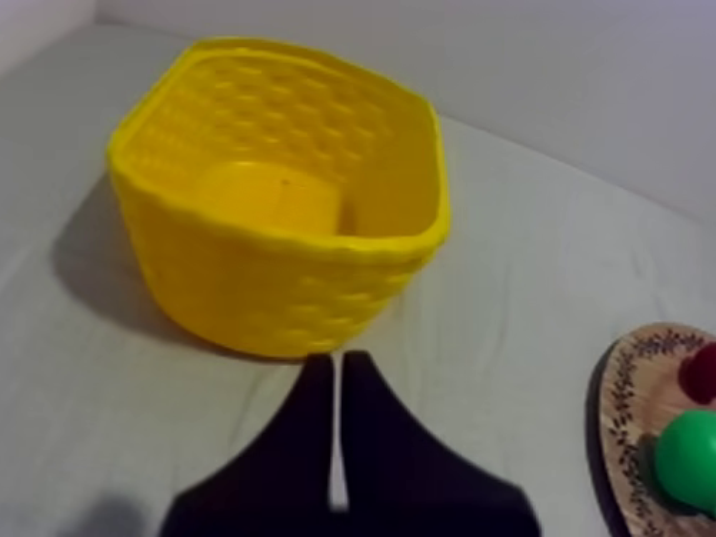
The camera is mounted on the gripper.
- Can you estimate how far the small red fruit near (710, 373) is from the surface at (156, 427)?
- About 453 mm
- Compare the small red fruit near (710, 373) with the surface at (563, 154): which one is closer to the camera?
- The small red fruit near (710, 373)
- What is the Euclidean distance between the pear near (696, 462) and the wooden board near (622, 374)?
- About 118 mm
